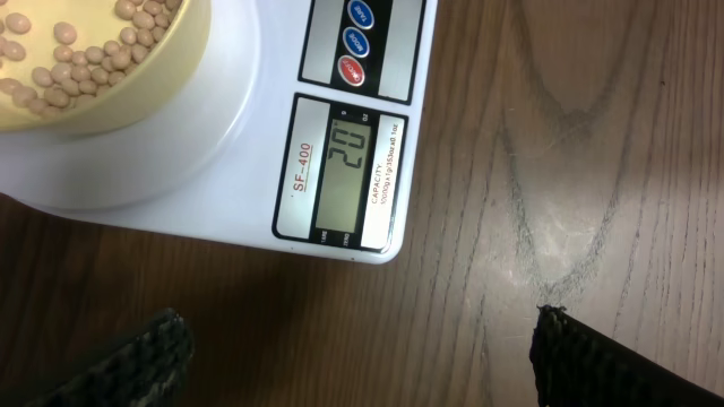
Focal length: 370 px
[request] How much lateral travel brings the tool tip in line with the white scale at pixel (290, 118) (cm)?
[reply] left 3.4 cm
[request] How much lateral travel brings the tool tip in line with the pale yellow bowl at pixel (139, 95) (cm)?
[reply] left 7.3 cm
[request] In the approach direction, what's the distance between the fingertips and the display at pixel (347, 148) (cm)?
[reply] about 9.8 cm
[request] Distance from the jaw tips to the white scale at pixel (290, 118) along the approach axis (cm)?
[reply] about 10.0 cm
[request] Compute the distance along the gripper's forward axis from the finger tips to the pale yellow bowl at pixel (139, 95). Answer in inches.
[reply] about 2.0 in
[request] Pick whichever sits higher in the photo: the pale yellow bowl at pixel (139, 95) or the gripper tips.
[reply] the pale yellow bowl at pixel (139, 95)
